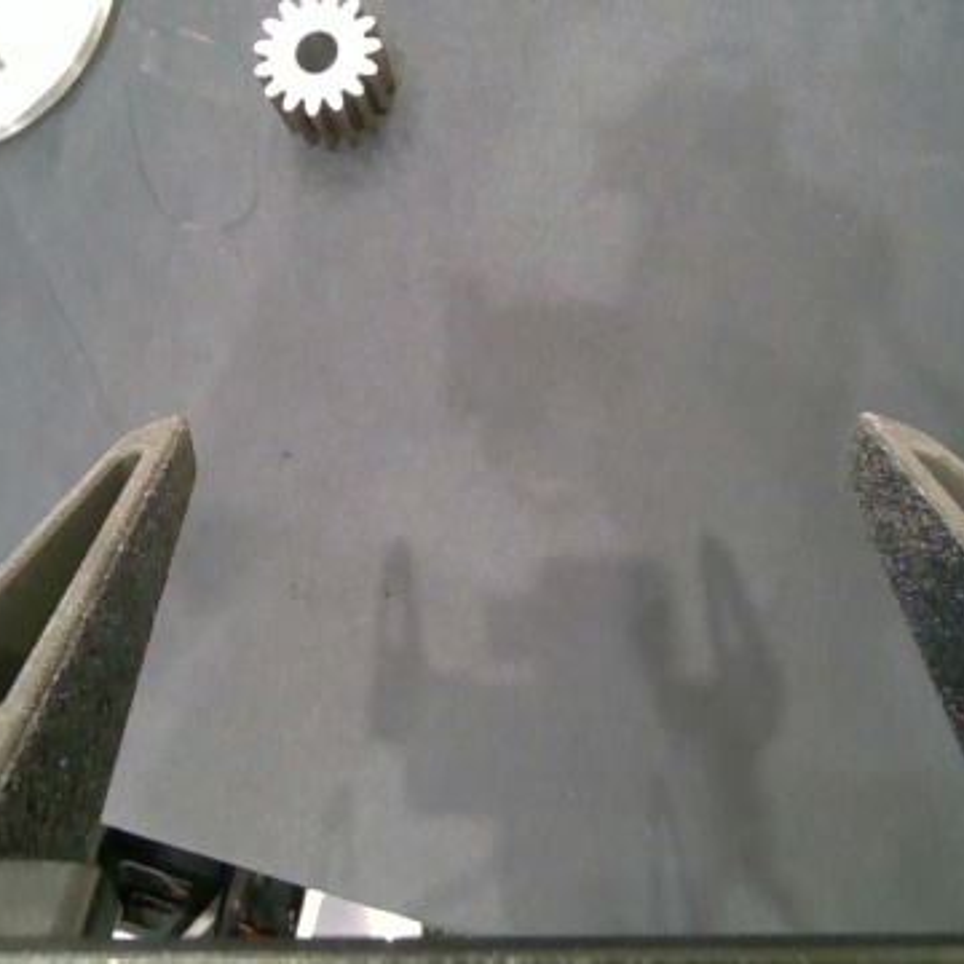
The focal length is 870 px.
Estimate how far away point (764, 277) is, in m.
0.28
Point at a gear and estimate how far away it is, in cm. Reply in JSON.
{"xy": [325, 68], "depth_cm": 28.9}
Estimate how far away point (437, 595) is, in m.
0.29
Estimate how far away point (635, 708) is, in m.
0.28
